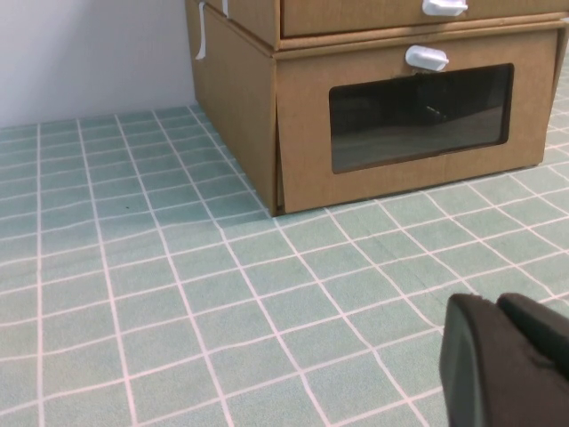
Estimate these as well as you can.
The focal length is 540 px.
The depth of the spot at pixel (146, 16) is 70.7 cm.
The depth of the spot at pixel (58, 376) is 32.9 cm.
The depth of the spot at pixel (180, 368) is 33.1 cm.
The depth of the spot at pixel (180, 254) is 43.8 cm.
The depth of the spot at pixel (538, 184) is 52.0 cm.
